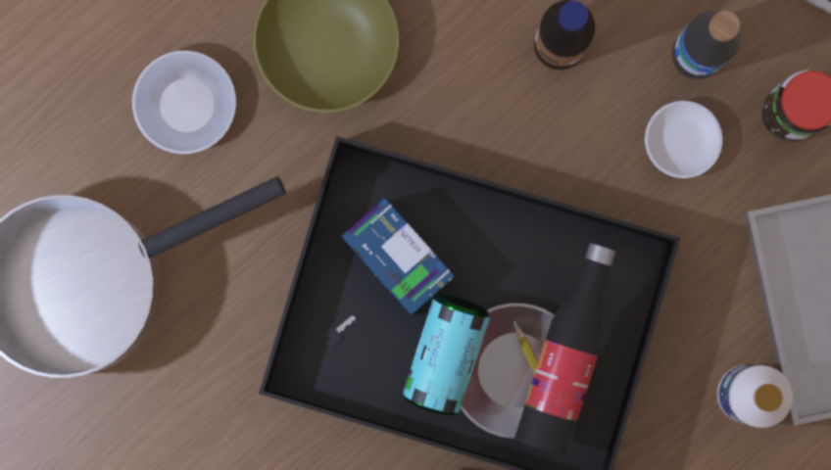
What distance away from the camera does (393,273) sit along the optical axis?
2.440m

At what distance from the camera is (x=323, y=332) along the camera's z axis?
2511 millimetres

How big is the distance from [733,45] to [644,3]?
0.192 m

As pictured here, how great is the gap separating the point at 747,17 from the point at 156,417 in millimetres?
819

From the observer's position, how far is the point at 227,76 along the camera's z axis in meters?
2.492

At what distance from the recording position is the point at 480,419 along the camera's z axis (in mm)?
2486

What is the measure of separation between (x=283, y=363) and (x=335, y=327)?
0.237ft

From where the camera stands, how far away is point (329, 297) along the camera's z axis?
251.3 cm

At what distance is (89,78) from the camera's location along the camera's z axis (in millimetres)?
2528

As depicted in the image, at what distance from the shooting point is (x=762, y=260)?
98.02 inches

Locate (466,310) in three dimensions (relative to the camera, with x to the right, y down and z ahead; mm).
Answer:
(56, 83, 2412)

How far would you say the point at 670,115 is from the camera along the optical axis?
2516 millimetres

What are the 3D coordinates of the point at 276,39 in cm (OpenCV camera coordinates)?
(-15.9, -22.4, 251.7)

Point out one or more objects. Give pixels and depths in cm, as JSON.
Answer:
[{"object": "bowl", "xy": [183, 102], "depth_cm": 252.2}]

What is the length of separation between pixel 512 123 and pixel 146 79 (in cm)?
42.1
